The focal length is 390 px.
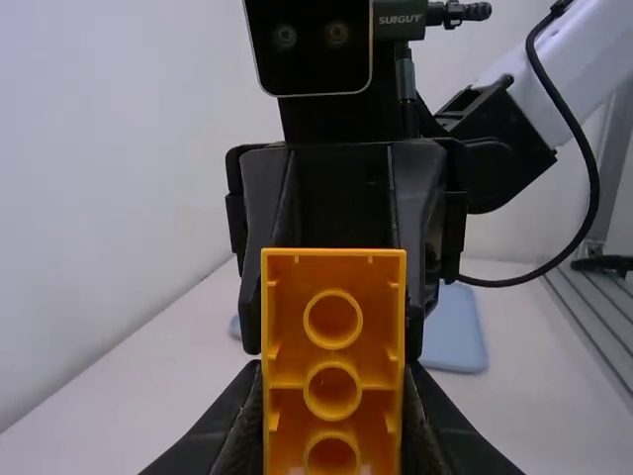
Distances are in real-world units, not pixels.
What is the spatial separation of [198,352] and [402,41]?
51.5cm

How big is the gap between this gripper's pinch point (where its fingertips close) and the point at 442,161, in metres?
0.09

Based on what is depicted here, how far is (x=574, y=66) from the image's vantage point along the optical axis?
0.715 feet

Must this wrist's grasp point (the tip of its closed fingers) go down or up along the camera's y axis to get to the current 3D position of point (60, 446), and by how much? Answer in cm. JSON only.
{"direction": "down", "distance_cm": 17.6}

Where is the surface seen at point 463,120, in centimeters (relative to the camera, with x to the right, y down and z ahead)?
(7.9, -6.9, 21.9)

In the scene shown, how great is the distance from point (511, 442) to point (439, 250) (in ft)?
1.17

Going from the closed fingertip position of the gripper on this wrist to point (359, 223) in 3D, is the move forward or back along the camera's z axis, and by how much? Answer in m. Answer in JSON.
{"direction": "forward", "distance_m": 0.066}

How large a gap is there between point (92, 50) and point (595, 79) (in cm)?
57.9

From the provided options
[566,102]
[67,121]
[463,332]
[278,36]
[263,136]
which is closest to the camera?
[278,36]

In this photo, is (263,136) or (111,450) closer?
(111,450)

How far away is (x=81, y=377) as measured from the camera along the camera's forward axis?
1.622 ft

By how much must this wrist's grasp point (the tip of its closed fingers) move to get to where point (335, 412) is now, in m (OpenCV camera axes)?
(0.002, 0.003, -0.010)

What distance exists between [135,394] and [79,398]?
0.207 ft

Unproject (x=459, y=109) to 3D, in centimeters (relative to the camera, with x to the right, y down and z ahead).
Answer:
(9.0, -8.9, 25.8)

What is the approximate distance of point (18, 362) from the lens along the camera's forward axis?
44.3cm

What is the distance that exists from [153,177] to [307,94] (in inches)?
22.78

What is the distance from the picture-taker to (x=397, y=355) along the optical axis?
8.4cm

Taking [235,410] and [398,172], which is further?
[398,172]

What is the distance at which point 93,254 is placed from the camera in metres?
0.54

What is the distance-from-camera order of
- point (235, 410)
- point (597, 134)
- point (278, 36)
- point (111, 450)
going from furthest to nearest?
point (597, 134) → point (111, 450) → point (278, 36) → point (235, 410)

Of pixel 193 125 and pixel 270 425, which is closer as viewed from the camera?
pixel 270 425

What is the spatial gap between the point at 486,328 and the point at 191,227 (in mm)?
567

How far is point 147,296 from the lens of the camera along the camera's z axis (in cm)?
64.9

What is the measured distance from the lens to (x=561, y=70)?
0.22 metres

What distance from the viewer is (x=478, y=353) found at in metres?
0.55

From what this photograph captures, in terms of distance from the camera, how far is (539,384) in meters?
0.49

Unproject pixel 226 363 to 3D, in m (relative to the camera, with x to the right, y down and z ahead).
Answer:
(-0.134, 0.168, 0.528)
